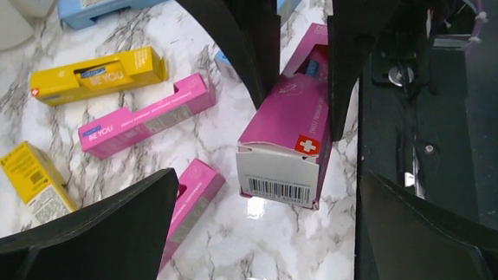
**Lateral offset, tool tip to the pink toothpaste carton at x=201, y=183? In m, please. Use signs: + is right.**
-0.076

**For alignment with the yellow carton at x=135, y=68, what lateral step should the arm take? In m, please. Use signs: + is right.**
-0.175

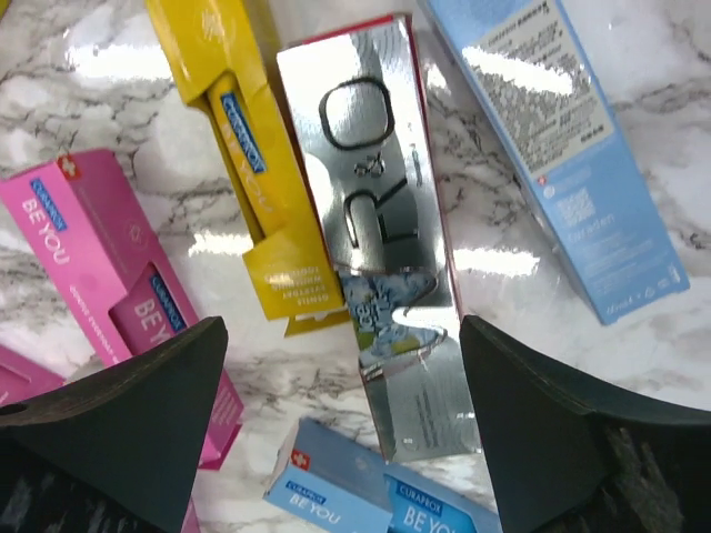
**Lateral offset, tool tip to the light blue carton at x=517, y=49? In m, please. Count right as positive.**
0.062

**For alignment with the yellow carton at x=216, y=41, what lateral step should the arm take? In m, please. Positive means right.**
-0.044

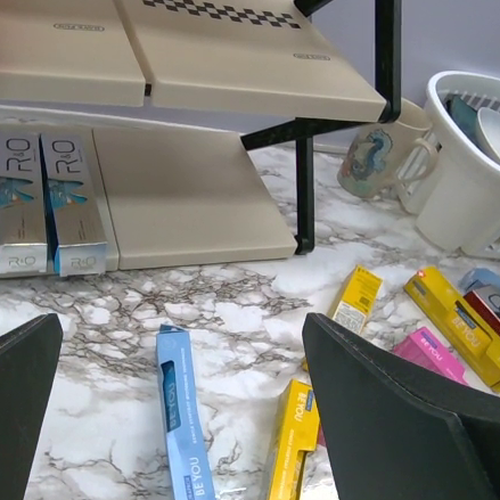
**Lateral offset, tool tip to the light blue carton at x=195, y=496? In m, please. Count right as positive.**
0.005

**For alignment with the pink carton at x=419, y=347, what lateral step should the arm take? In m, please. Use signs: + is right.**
0.258

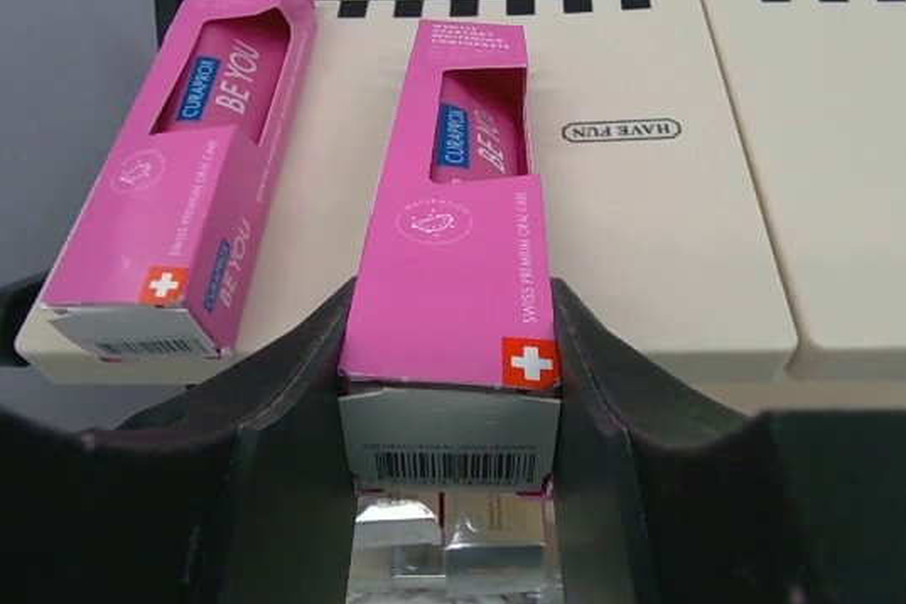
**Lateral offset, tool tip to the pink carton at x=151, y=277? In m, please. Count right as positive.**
-0.079

